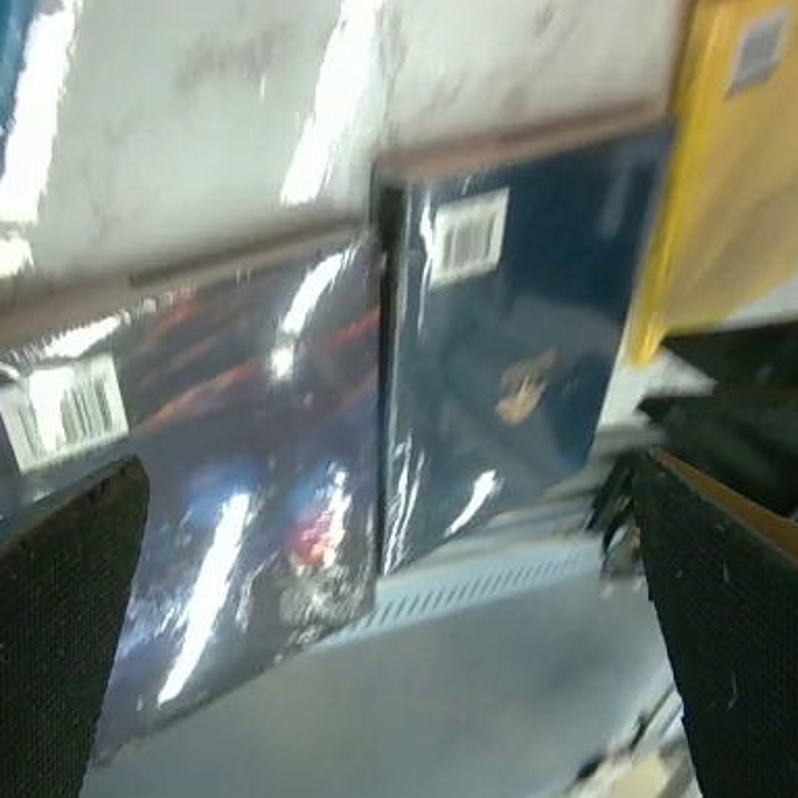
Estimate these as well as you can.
- If I put my fingers on the left side of the yellow book near x=790, y=40, from the camera's view, are they between the yellow book near x=790, y=40 and the dark blue book near x=514, y=235?
- yes
- For an observer opposite the camera and looking at it, does the yellow book near x=790, y=40 appear to the right of the dark blue book near x=514, y=235?
- no
